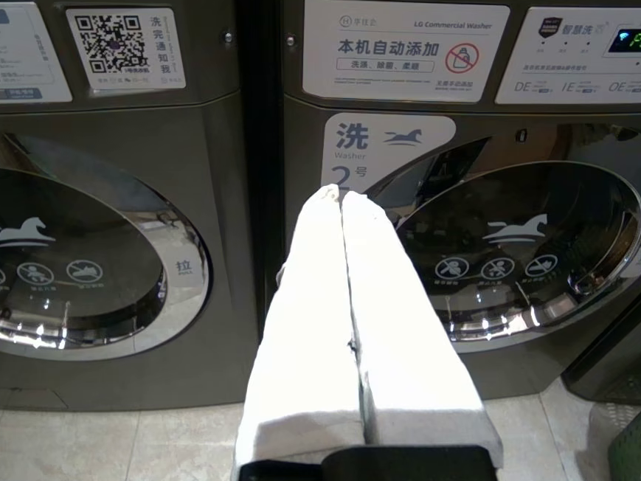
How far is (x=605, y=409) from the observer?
1.24 metres

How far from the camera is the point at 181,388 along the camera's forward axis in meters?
1.08

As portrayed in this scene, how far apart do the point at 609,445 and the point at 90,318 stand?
119.0 centimetres

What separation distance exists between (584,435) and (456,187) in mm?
887

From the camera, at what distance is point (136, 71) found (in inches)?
19.32

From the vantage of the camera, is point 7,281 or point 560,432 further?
point 560,432

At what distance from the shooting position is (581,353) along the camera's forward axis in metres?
1.17

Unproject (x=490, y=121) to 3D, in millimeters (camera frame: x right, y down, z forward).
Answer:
(193, -137, 562)

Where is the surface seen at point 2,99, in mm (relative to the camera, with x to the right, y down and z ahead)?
(-333, -149, 490)

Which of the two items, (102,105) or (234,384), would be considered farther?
(234,384)

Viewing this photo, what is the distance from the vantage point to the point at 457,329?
0.93m

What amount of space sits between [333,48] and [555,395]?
1.13m

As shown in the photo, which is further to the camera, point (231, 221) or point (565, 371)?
point (565, 371)

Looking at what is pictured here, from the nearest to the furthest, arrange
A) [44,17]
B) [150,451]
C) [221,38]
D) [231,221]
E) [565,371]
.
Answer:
[44,17]
[221,38]
[231,221]
[150,451]
[565,371]

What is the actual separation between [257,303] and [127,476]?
1.759 feet

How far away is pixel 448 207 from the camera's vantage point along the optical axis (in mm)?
694

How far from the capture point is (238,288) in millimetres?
837

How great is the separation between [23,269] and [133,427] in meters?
0.57

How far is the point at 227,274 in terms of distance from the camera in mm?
796

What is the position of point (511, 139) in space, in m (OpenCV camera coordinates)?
(0.228, -0.122, 0.593)

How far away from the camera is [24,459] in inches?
42.45

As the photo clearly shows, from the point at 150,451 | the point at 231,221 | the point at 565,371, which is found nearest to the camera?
the point at 231,221

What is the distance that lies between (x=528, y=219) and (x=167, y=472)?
3.044 ft
